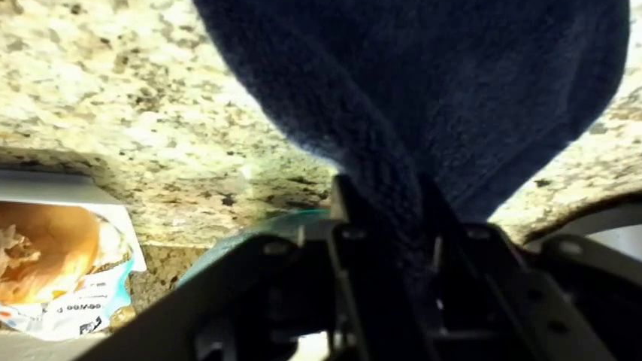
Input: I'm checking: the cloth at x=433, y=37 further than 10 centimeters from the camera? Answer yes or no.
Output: Yes
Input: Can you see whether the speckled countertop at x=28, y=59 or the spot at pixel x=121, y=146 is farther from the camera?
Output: The spot at pixel x=121, y=146
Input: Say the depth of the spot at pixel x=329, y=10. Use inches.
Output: 6.2 inches
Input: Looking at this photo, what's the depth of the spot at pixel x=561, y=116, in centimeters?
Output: 18.0 centimeters
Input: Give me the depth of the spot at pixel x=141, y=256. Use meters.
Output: 0.573 meters
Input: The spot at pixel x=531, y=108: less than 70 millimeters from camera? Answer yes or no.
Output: No
